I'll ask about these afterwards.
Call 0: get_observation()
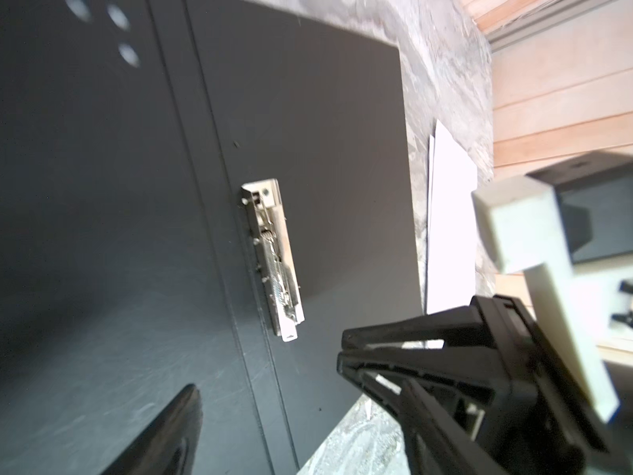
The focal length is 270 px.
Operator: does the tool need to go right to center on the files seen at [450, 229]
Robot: Yes
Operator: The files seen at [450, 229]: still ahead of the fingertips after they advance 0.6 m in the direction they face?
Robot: No
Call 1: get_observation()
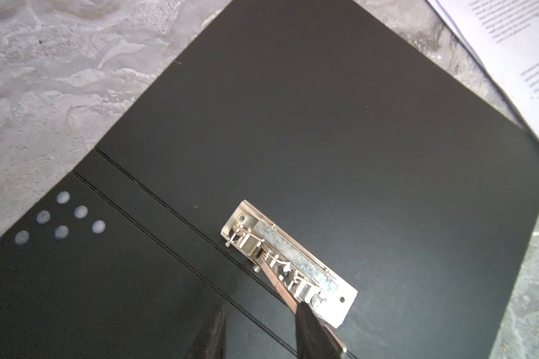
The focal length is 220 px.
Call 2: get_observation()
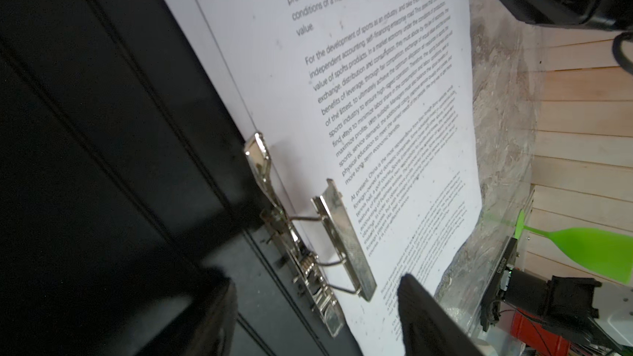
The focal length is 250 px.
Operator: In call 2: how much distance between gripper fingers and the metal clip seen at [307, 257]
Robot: 0.021 m
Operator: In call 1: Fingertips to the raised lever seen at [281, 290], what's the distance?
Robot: 0.033 m
